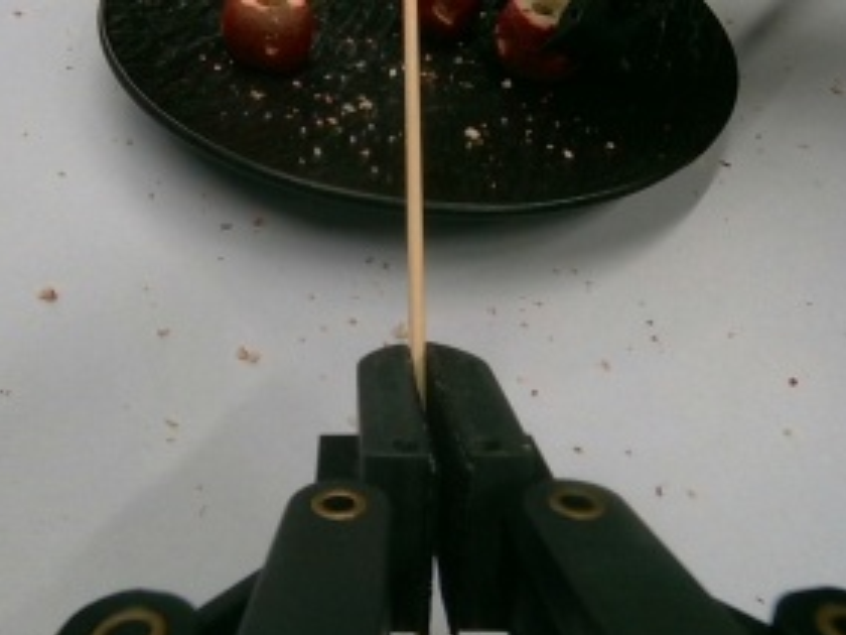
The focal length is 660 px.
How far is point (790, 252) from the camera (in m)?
0.19
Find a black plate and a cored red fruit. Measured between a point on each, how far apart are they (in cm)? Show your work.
Black plate: pixel (533, 146), depth ≈ 19.4 cm
Cored red fruit: pixel (261, 34), depth ≈ 20.3 cm
Offset in the image plane ≈ 9.0 cm
Depth offset = 20.3 − 19.4 = 0.9 cm
Distance = √(offset in the image plane² + depth offset²) = √(9.0² + 0.9²) = 9.0 cm
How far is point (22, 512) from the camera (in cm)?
13.3
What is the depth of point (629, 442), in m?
0.15
